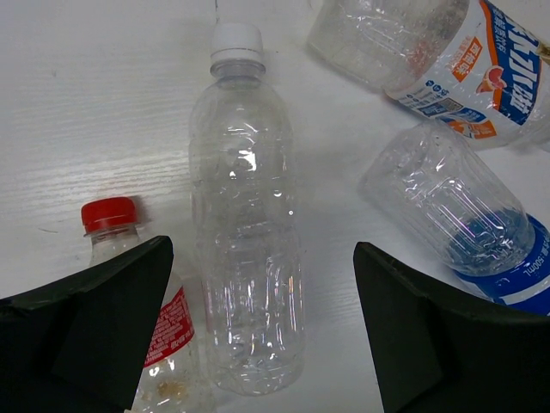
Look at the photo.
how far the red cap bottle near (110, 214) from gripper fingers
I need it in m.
0.100 m
